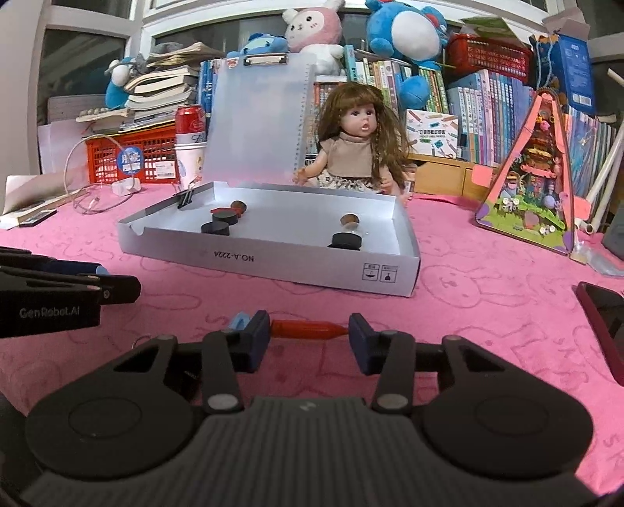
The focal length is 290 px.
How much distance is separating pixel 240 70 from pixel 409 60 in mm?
397

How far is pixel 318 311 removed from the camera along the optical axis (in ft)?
0.692

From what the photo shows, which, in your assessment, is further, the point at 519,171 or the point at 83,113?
the point at 83,113

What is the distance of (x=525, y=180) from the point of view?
1.181 ft

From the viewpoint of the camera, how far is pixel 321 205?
0.440 metres

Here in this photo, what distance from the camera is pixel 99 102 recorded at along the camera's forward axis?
65.9cm

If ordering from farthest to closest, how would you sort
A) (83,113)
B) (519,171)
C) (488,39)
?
(83,113), (488,39), (519,171)

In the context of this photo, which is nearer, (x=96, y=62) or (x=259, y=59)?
(x=259, y=59)

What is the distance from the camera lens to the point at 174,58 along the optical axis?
0.532 m

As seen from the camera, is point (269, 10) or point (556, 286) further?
point (269, 10)

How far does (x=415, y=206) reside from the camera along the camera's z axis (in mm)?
511

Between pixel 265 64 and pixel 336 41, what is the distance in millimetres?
212

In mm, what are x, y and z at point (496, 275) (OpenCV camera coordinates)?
(205, 29, 270)

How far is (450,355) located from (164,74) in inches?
29.83

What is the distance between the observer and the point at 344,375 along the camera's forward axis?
0.505 ft

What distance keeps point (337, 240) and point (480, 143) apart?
473 mm

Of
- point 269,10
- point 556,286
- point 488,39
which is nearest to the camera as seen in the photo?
point 556,286

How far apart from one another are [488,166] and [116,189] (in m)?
0.847

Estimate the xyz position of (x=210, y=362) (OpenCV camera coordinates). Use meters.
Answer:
(-0.027, 0.031, 0.072)

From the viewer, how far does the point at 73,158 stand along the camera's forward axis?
610 millimetres

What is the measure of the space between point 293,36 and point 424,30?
1.092 ft

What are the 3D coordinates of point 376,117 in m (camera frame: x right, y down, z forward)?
(0.128, -0.246, 0.499)

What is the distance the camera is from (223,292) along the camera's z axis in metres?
0.225
